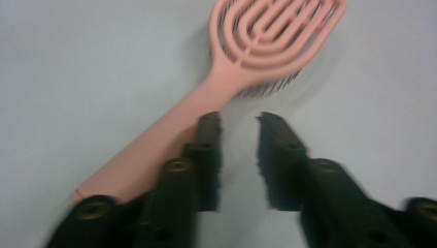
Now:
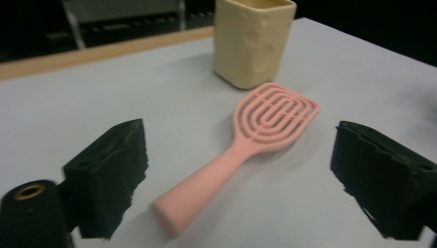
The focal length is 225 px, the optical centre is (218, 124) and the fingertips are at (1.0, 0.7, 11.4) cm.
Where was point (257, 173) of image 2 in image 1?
[248, 113]
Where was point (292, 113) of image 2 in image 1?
[302, 16]
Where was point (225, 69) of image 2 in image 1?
out of view
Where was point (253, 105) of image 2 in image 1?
[242, 4]
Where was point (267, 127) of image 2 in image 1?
[264, 42]
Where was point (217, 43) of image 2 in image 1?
out of view
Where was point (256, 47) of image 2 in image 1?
out of view
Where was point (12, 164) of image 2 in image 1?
out of view
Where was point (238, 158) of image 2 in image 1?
[219, 95]
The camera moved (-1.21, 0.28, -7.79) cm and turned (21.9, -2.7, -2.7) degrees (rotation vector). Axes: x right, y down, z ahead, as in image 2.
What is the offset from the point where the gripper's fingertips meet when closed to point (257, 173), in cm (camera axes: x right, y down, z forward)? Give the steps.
Same point in image 1: (248, 113)
Lens distortion: small
Without the rotation = (248, 113) rotated by (-21.9, 2.7, 2.7) degrees = (259, 204)
Shift in y = 204 - 173 = 31 px
Pixels from centre = 204 - 124 = 80 px
Depth = (focal length · move down - pixels from centre · move ahead) / shift = (225 · 0.28 - 80 · (-7.79)) / 31 = (63 - (-623.2)) / 31 = 686.2 / 31 = 22.1 cm
Right of the camera = (x - centre x) · depth / focal length = (257 - 218) · 22.1 / 225 = 3.8 cm
Down from the camera = (y - centre y) · depth / focal length = (173 - 124) · 22.1 / 225 = 4.8 cm
From the fingertips = (right, down, depth) - fingertips = (3.8, 4.8, 22.1) - (1.0, 0.7, 11.4) = (2.8, 4.1, 10.7) cm
Is that point where the fingertips would close? no
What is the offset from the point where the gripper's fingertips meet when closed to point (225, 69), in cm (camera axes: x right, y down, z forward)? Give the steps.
Same point in image 1: out of view, so can't triangulate
Depth by eye ≈ 32.1 cm
Right of the camera = (x - centre x) · depth / focal length = (225 - 218) · 32.1 / 225 = 1.0 cm
Down from the camera = (y - centre y) · depth / focal length = (69 - 124) · 32.1 / 225 = -7.8 cm
From the fingertips = (right, down, depth) - fingertips = (1.0, -7.8, 32.1) - (1.0, 0.7, 11.4) = (0.0, -8.5, 20.7) cm
Is that point where the fingertips would close? no
